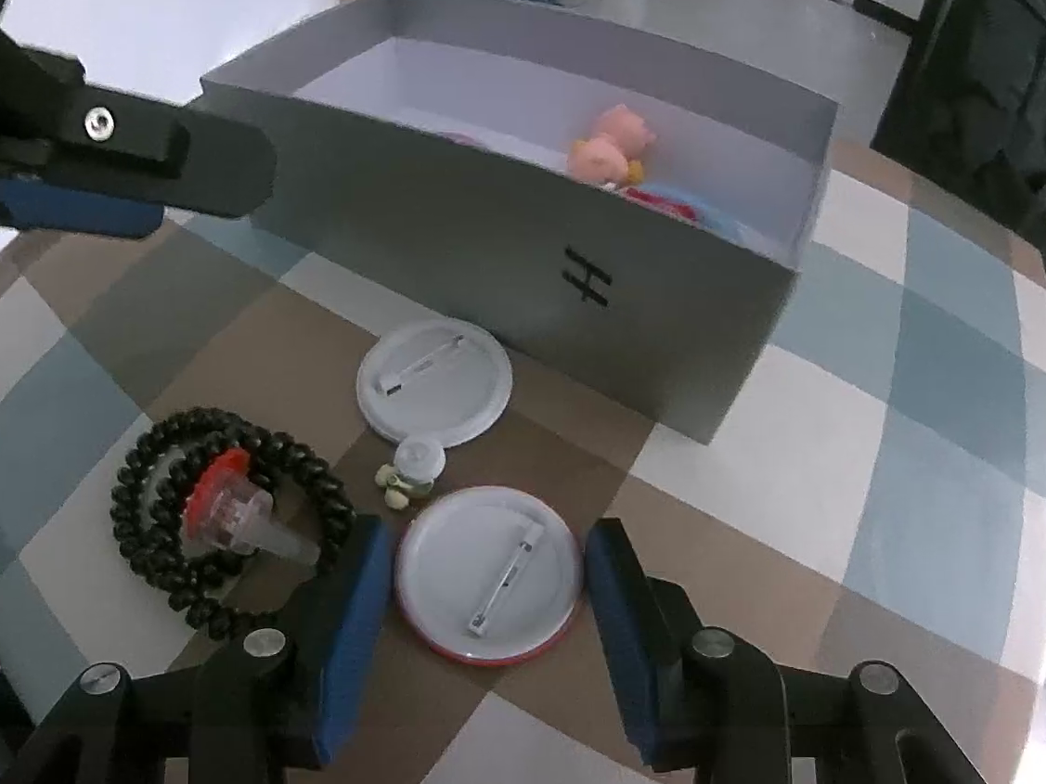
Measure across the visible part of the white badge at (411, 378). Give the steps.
Real size ≈ 4.2 cm
Edge pixels: (357, 373), (511, 388)
Size in the image = √((511 - 357)² + (388 - 373)²) = 155 px
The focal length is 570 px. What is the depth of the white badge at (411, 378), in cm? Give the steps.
Distance from the camera = focal length · real size / size in the image = 570 · 4.2 / 155 = 15.4 cm
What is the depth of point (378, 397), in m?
0.151
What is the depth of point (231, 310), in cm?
17.4
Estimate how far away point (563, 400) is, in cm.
15.3
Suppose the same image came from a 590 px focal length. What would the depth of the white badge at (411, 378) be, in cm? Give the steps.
Distance from the camera = focal length · real size / size in the image = 590 · 4.2 / 155 = 16.0 cm
